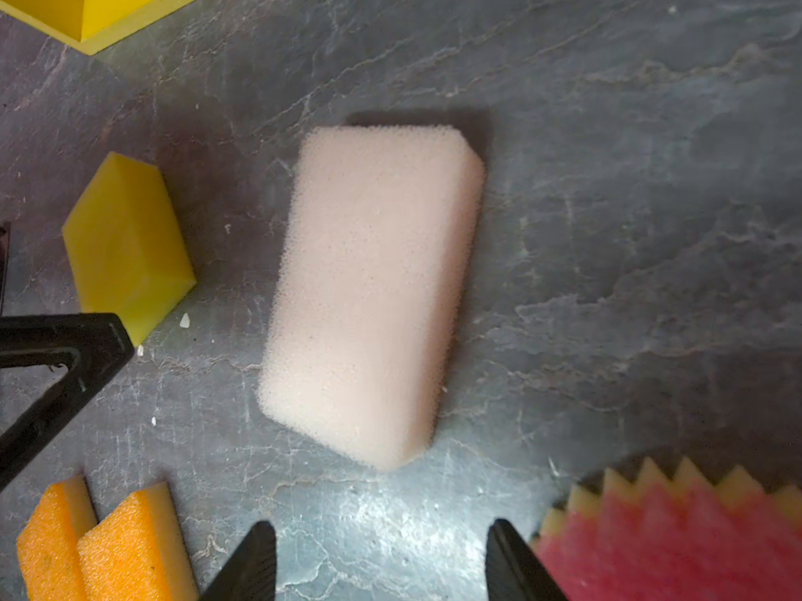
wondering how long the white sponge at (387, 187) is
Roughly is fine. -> 11 centimetres
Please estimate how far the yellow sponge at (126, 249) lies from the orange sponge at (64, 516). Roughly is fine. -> 18 centimetres
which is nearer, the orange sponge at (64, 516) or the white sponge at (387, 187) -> The white sponge
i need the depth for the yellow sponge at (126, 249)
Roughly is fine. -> 23 centimetres
